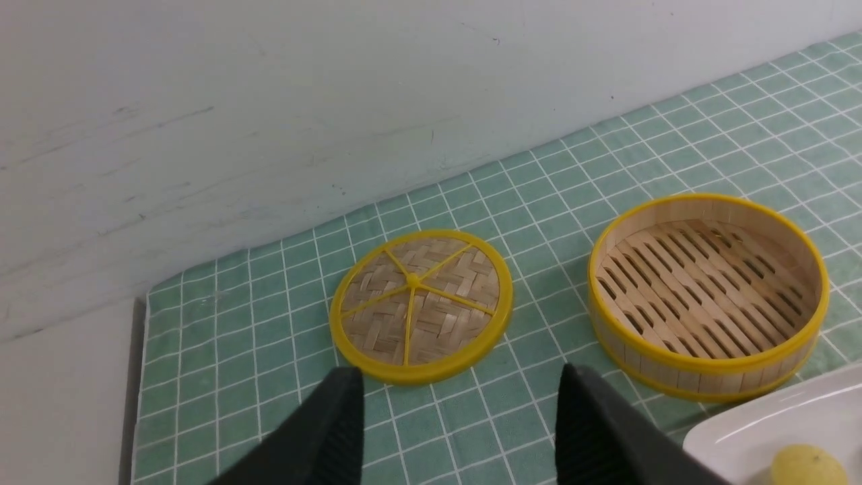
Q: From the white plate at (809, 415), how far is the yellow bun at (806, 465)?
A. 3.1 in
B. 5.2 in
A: A
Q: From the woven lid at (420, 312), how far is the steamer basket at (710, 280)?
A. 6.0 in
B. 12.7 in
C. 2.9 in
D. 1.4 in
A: B
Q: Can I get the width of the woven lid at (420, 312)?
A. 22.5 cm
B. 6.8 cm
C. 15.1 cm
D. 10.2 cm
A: A
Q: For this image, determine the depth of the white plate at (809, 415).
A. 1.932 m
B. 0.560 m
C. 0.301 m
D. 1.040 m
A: B
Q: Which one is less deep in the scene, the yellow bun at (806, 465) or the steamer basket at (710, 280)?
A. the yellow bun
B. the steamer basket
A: A
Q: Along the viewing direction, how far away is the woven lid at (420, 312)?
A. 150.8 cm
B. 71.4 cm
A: B
